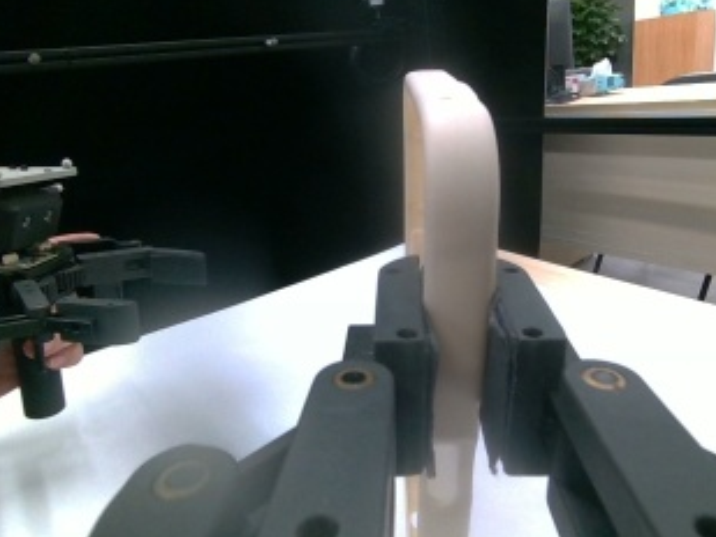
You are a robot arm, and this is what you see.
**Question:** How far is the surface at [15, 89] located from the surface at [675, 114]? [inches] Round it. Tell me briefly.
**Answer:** Going straight from the surface at [15, 89] to the surface at [675, 114] covers 54 in.

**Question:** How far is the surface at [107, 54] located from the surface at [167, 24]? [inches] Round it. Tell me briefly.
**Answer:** Going straight from the surface at [107, 54] to the surface at [167, 24] covers 6 in.

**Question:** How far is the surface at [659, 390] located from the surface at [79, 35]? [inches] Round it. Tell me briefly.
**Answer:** Going straight from the surface at [659, 390] to the surface at [79, 35] covers 50 in.

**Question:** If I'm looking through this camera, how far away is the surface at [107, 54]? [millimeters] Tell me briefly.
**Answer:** Seen from the camera, the surface at [107, 54] lies at a depth of 1148 mm.

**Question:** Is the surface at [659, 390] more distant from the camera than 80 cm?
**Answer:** no

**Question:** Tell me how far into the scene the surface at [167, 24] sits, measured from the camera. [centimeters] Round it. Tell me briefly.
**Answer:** The distance from the camera to the surface at [167, 24] is 121 cm.

